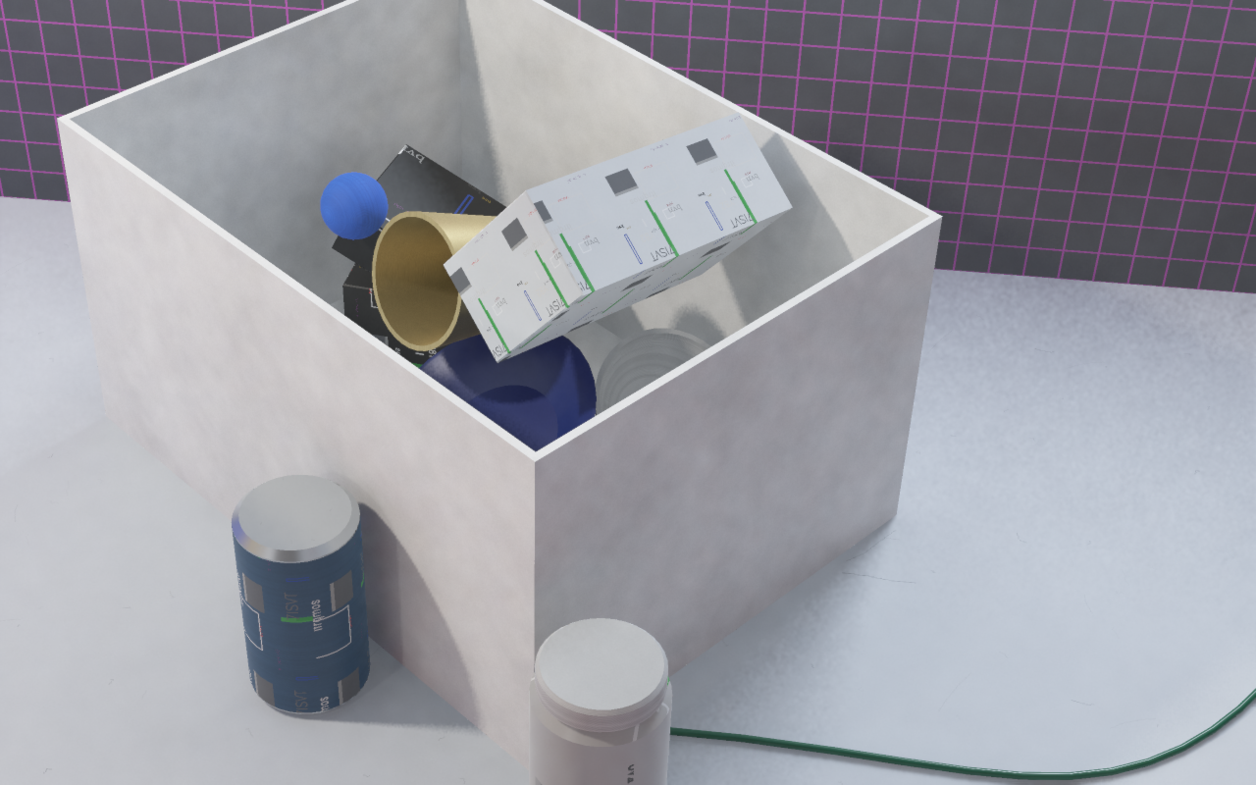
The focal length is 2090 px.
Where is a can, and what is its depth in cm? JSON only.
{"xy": [302, 593], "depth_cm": 107.0}
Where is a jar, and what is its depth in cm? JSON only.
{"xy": [600, 706], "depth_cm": 96.0}
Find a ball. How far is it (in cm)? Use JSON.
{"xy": [353, 205], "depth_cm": 121.8}
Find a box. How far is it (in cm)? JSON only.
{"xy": [615, 235], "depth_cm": 109.6}
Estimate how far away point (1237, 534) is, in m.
1.27
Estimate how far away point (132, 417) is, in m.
1.29
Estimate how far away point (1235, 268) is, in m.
1.69
